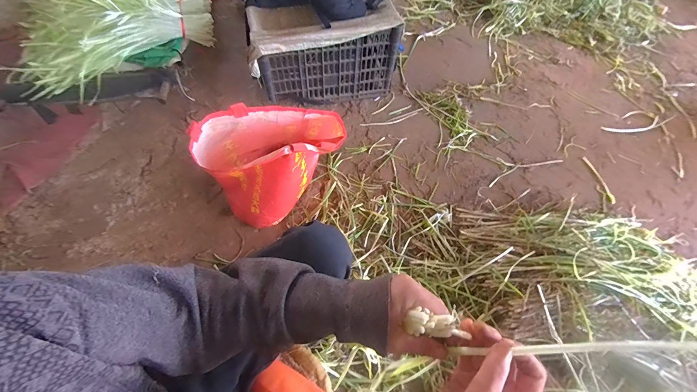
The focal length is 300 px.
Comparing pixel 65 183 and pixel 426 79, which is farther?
pixel 426 79

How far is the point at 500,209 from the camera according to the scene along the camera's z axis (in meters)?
0.99

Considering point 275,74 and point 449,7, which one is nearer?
point 275,74

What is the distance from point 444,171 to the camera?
106.2 centimetres

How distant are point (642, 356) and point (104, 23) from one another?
1.76 metres

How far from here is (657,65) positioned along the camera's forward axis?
149.1cm

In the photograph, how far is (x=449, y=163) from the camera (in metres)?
1.08

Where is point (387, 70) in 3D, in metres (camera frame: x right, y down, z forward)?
(0.148, -0.477, 1.147)

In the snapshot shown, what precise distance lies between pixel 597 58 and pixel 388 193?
4.468 feet

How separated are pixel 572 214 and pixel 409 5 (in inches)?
51.48

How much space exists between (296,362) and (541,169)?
3.404 feet

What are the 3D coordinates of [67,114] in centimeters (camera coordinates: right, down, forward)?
(-90.7, -26.2, 97.2)

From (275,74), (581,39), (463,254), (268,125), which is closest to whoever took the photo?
(268,125)

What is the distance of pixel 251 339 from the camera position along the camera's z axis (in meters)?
0.33

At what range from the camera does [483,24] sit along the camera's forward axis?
1.58 metres

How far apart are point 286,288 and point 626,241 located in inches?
43.01

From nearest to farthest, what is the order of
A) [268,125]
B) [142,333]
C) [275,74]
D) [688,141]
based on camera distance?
[142,333], [268,125], [275,74], [688,141]

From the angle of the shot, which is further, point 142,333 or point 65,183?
point 65,183

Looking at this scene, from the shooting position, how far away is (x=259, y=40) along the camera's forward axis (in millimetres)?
933

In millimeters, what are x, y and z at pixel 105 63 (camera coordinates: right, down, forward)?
(-776, -423, 964)

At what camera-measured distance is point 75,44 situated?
2.959 ft

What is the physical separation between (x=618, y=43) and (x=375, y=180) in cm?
159.4

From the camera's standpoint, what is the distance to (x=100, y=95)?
3.103 ft
